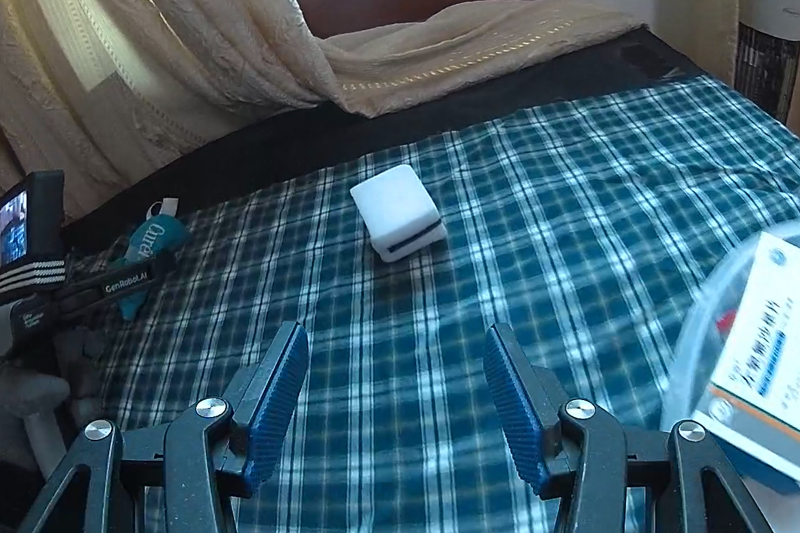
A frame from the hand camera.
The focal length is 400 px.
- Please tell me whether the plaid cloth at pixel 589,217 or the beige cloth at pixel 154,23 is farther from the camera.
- Between the beige cloth at pixel 154,23 and the plaid cloth at pixel 589,217, the one that lies farther from the camera is the beige cloth.
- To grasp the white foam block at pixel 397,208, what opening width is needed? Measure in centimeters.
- To fit around the white foam block at pixel 397,208, the fingers should spread 4.3 centimetres.
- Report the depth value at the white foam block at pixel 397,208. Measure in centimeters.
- In camera coordinates, the white foam block at pixel 397,208 has a depth of 25.0 centimetres.
